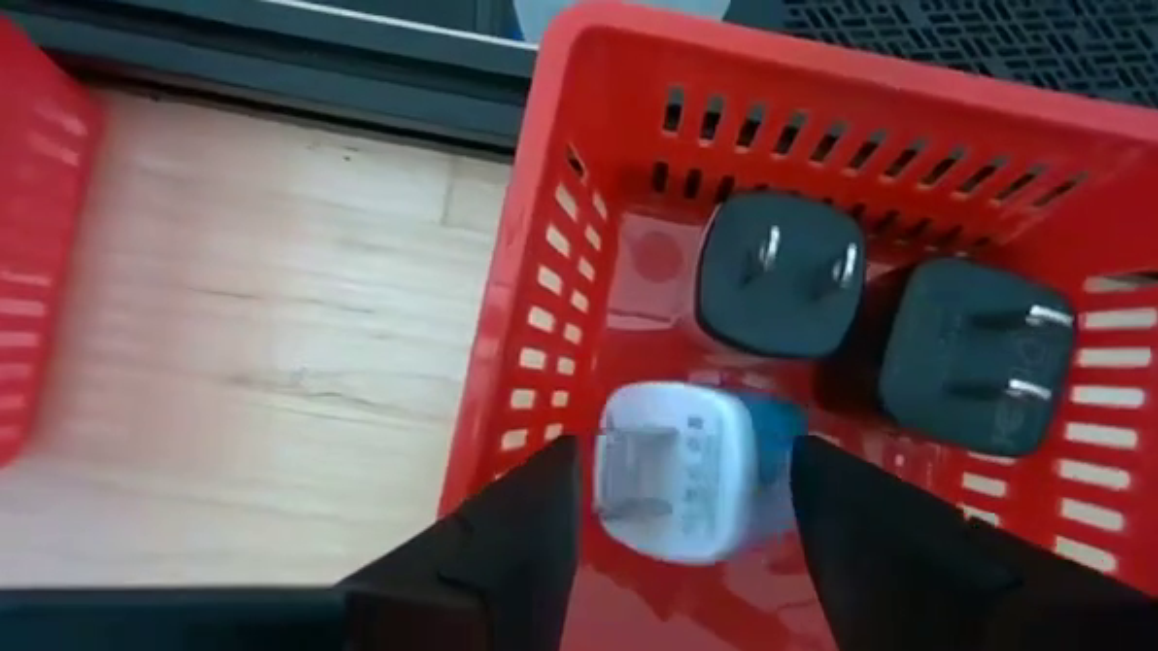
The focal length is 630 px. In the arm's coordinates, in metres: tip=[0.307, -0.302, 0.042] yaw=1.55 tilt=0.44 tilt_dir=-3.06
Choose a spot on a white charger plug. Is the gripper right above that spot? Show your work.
White charger plug: at (671, 473)
Going straight down, the gripper lands at: (686, 461)
Error right in the image ≈ -0.003 m
Error up in the image ≈ -0.002 m
Image right, in the arm's axes = (cos(yaw), sin(yaw)) = (cos(1.55), sin(1.55)) = (0.021, 1.000)
Image up, in the arm's axes = (-sin(yaw), cos(yaw)) = (-1.000, 0.021)
Move = error right × image right + error up × image up = -0.003 × (0.021, 1.000) + (-0.002) × (-1.000, 0.021) = (0.002, -0.003) m
Goal = tip + move = (0.307, -0.302) + (0.002, -0.003) = (0.309, -0.305) m
Length of the move = √(0.002² + (-0.003)²) = 0.004 m
Lined up (within 0.02 m)? 0.004 < 0.02, so yes
